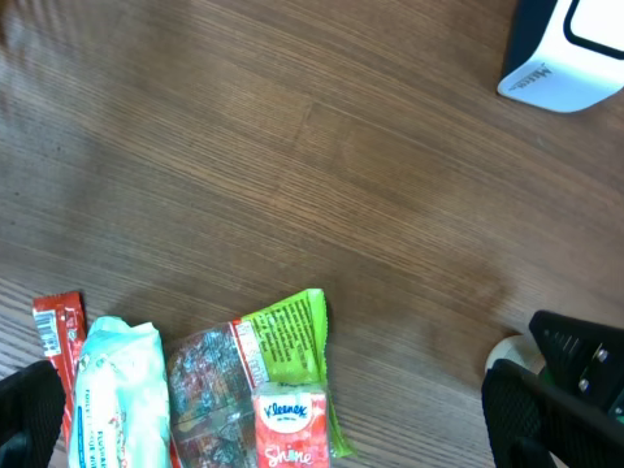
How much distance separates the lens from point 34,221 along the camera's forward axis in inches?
11.61

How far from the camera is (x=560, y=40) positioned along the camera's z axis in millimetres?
340

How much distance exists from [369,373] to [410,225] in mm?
131

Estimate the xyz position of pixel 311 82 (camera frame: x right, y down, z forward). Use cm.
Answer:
(-0.1, -12.6, 35.3)

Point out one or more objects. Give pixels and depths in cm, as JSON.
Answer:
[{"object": "red Kleenex tissue pack", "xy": [287, 427], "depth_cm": 28.2}, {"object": "mint-coloured packet", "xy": [120, 395], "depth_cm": 26.2}, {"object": "red stick packet", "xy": [57, 326], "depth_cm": 29.3}, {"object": "green packet", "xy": [287, 337], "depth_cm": 31.5}]

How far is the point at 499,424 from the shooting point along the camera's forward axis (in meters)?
0.093

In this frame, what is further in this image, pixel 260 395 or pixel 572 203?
pixel 572 203

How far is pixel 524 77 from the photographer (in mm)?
369

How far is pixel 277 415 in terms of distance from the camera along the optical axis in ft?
0.928

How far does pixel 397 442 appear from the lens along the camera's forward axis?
369 mm

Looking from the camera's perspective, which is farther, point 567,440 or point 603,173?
point 603,173

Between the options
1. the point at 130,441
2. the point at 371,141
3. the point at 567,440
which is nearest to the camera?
the point at 567,440

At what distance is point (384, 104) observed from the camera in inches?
14.58

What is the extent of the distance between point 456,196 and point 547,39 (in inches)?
5.40

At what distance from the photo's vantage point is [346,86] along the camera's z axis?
36.2 cm

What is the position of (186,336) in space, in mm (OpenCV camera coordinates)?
(-99, 80, 323)

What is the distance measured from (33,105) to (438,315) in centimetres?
36.9

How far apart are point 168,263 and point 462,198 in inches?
10.23
